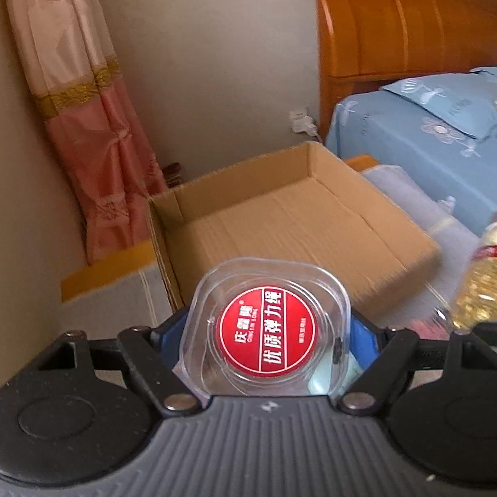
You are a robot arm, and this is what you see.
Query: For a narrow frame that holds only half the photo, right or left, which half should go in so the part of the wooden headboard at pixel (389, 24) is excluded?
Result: left
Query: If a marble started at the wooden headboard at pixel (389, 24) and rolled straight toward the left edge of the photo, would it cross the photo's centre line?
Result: yes
